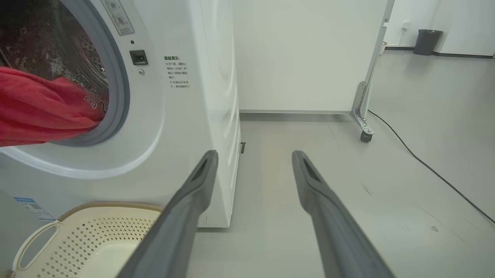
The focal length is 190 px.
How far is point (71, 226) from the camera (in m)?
0.428
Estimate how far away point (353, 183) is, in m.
0.664
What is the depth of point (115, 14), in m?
0.248
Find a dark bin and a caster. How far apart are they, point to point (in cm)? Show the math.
Dark bin: at (427, 42), depth: about 255.8 cm
Caster: at (363, 134), depth: about 83.0 cm
Gap in the image plane: about 256.7 cm
Depth gap = 255.8 - 83.0 = 172.8 cm
Straight-line distance = sqrt(gap in the image plane^2 + depth gap^2) = sqrt(256.7^2 + 172.8^2) = 309.4 cm
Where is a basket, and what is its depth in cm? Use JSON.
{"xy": [89, 239], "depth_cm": 46.9}
